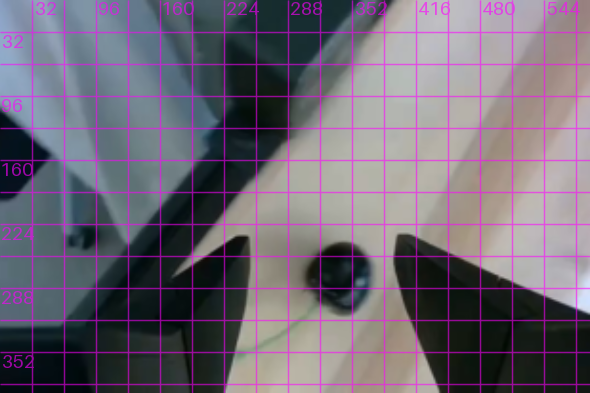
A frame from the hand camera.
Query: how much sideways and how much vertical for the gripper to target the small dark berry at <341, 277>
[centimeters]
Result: 0.6 right; 2.0 down
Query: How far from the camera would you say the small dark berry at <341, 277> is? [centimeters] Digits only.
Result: 13.3
